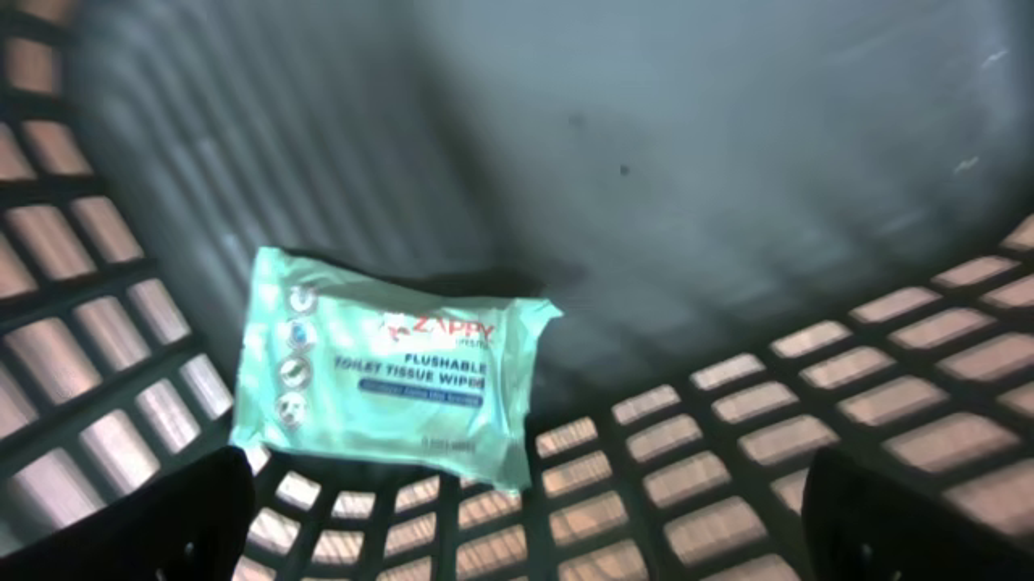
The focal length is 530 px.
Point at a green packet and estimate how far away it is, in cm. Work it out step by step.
Location: (385, 372)
Edge pixels: (242, 344), (528, 398)
Apparent size = √((528 - 242)² + (398 - 344)²) = 291 px
Physical size ≈ 12.2 cm
Depth = focal length × physical size / apparent size = 530 × 12.2 / 291 = 22.2 cm
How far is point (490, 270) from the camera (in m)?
0.229
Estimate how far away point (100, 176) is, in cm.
20.6
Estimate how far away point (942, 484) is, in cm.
13.8
